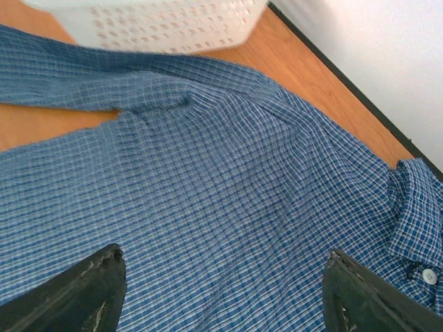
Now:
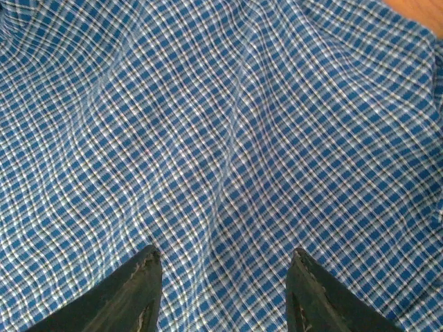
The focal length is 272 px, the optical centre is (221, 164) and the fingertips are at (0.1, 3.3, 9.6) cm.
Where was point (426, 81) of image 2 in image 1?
[385, 186]
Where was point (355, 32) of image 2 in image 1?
[353, 157]
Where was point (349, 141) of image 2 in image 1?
[347, 208]
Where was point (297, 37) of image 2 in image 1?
[326, 153]
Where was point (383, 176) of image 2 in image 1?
[363, 228]
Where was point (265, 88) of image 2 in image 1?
[308, 173]
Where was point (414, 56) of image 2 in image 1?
[380, 174]
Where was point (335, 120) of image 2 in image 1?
[341, 196]
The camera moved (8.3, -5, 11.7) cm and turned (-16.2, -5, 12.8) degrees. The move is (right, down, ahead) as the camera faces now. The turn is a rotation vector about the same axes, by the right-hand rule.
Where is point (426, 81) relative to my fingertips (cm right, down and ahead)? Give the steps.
In image 1: (385, 186)
Lens distortion: small, but the point shifts too little to triangulate reliably
Depth by eye ≈ 13.8 cm
Right of the camera ≈ 10.6 cm
Down from the camera ≈ -4.3 cm
Offset = (right, down, depth) - fingertips = (10.6, -4.3, 13.8) - (0.1, 3.3, 9.6) = (10.5, -7.6, 4.2) cm
If I closed now, would that point be between the fingertips? no
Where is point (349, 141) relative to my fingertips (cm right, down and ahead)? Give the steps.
In image 1: (347, 208)
Lens distortion: small
With the camera's turn undone = (347, 208) rotated by (16.2, 5, -12.8) degrees = (377, 98)
Shift in y = 98 - 141 = -43 px
Pixels from centre = 98 - 164 = -66 px
Depth = (focal length × move down - pixels from centre × move ahead) / shift = (272 × (-5) - (-66) × 11.7) / (-43) = (-1360 - (-772.2)) / (-43) = -587.8 / (-43) = 13.7 cm
Right of the camera = (x - centre x) × depth / focal length = (349 - 221) × 13.7 / 272 = 6.4 cm
Down from the camera = (y - centre y) × depth / focal length = (141 - 164) × 13.7 / 272 = -1.2 cm
Offset = (right, down, depth) - fingertips = (6.4, -1.2, 13.7) - (0.1, 3.3, 9.6) = (6.3, -4.5, 4.1) cm
If I closed now, would that point be between the fingertips? no
